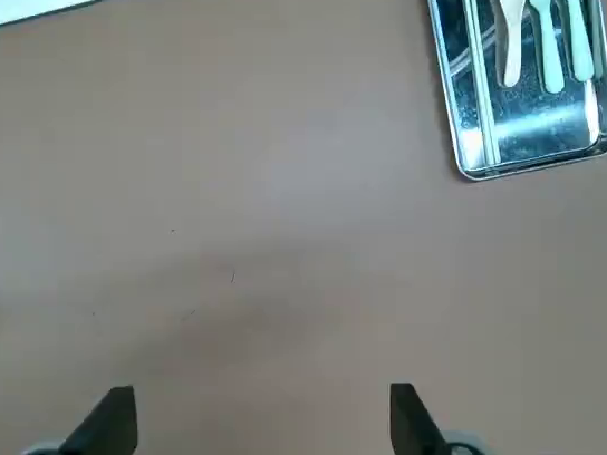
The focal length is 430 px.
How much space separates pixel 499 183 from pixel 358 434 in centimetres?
37.5

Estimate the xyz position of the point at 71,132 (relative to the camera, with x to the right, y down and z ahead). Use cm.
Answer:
(-29.7, -12.2, 54.5)

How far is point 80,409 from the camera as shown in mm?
563

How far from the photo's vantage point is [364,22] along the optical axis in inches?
21.40

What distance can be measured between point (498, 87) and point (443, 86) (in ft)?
0.225

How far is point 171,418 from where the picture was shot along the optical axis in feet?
1.853

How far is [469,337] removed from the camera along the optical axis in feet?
1.856

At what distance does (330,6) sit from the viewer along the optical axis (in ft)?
1.778

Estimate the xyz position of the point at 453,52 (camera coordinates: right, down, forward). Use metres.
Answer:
(0.187, -0.218, 0.547)

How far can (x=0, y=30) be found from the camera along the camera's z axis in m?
0.537

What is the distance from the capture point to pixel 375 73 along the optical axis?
0.547 m

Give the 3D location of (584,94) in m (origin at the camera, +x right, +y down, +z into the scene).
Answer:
(0.351, -0.167, 0.551)

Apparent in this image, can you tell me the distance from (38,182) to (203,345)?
30.1 cm

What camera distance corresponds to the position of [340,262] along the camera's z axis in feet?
1.832

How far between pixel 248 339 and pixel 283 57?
0.364 metres

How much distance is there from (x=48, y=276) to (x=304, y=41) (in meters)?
0.448

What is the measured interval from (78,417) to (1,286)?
203 millimetres

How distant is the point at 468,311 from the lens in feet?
1.851
